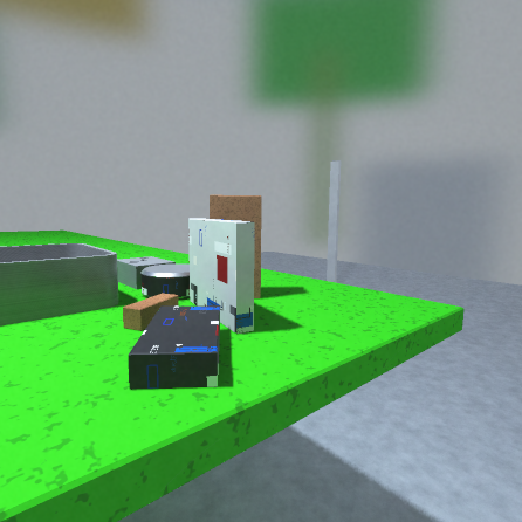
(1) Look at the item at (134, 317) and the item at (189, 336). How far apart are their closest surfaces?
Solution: Roughly 1.6 cm.
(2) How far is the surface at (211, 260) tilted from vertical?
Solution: Roughly 0°.
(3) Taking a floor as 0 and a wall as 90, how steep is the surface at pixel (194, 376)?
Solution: Roughly 90°.
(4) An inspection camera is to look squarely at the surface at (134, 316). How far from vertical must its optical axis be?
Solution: Roughly 90°.
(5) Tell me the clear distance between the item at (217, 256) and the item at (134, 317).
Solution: Roughly 2.8 cm.
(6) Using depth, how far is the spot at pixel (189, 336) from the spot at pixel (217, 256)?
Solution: Roughly 11.7 cm.
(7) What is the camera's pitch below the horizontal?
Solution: Roughly 8°.
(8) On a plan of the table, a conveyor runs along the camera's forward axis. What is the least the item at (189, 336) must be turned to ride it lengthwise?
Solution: Roughly 6°.
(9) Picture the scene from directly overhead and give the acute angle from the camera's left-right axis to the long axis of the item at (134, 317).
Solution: Roughly 69°.
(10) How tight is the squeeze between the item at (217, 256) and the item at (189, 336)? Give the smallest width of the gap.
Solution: Roughly 0.8 cm.
